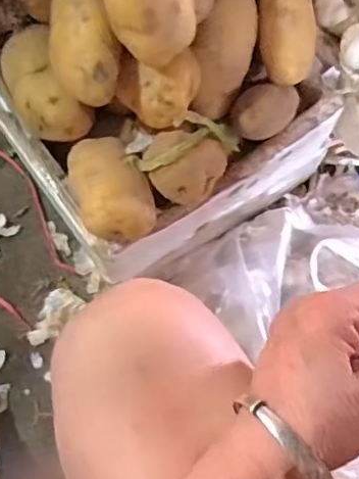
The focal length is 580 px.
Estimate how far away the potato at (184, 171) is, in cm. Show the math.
Endpoints: (150, 144), (216, 186)
Real size ≈ 7.3 cm
Apparent size = √((216 - 150)² + (186 - 144)²) = 78 px
Distance from the camera = focal length · real size / apparent size = 580 · 7.3 / 78 = 54.3 cm
